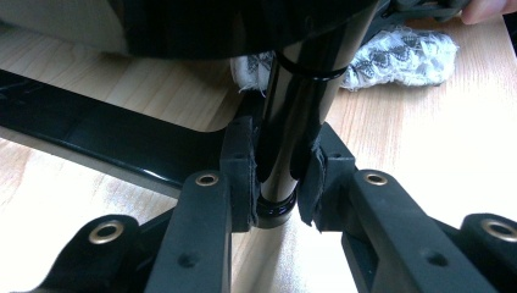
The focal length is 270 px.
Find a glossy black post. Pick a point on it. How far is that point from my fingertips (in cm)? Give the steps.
Where the fingertips would meet: pixel (282, 151), depth ≈ 11.2 cm
Glossy black post: pixel (311, 62), depth ≈ 5.5 cm
Ahead = object depth - fingertip depth = 5.5 - 11.2 = -5.7 cm
Right of the fingertips ≈ 0.1 cm
Down from the fingertips ≈ -1.9 cm
Straight-line distance = √(ahead² + right² + down²) = √((-5.7)² + 0.1² + (-1.9)²) = 6.0 cm
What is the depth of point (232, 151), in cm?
7.8
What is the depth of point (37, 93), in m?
0.136
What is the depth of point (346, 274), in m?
0.105
